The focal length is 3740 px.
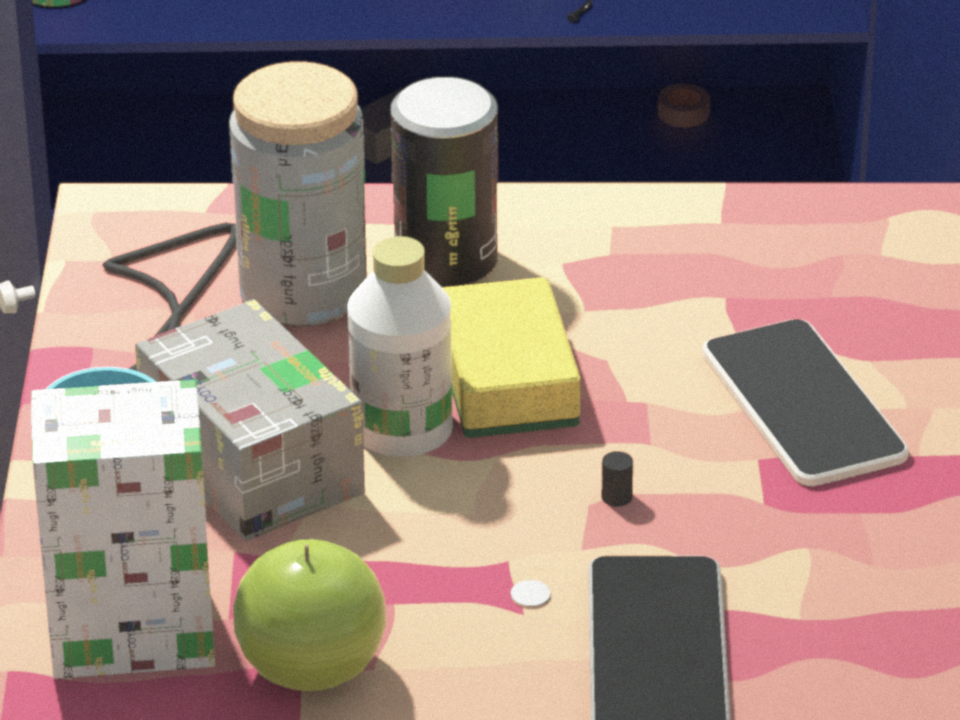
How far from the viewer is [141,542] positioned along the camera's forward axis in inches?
79.64

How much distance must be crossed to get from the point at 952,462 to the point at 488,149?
35.0cm

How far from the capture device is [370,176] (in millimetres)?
3682

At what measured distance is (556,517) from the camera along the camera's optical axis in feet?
7.174

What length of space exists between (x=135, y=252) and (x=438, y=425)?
0.279 meters

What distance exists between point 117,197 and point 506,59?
1.368m

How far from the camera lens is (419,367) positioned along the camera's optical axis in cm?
219.8

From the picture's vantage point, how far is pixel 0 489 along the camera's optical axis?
11.478 ft

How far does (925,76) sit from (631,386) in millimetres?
1162

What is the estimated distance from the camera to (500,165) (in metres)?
3.696

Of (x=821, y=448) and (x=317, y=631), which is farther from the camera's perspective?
(x=821, y=448)

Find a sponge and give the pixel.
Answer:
(511, 359)

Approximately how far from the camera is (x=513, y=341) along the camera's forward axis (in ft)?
7.434

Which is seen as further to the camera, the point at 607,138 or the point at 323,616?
the point at 607,138

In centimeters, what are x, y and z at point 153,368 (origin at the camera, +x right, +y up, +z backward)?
(-19.2, -0.5, -220.1)

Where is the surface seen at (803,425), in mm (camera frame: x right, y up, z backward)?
(194, -39, -2243)

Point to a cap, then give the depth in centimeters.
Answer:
(617, 478), 218.2 centimeters

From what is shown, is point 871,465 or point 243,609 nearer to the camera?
point 243,609

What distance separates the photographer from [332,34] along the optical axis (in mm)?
3458
